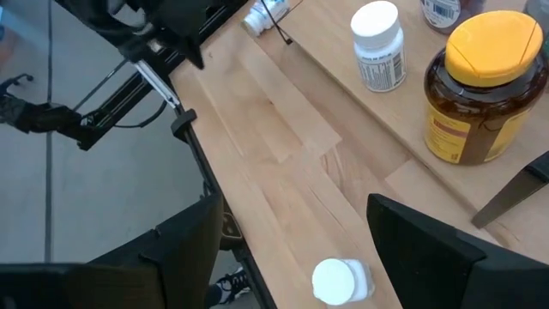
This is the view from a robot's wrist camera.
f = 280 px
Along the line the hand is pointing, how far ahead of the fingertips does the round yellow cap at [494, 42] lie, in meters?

0.085

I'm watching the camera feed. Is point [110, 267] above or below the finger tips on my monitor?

below

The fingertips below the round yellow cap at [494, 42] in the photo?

yes

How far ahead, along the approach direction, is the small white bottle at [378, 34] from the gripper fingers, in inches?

7.8

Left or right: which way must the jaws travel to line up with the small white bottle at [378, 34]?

right

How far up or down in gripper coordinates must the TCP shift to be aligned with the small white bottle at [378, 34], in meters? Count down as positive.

-0.073

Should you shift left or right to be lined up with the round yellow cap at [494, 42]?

right

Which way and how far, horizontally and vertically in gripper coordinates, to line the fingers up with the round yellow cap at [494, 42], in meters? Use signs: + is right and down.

(0.123, -0.062)

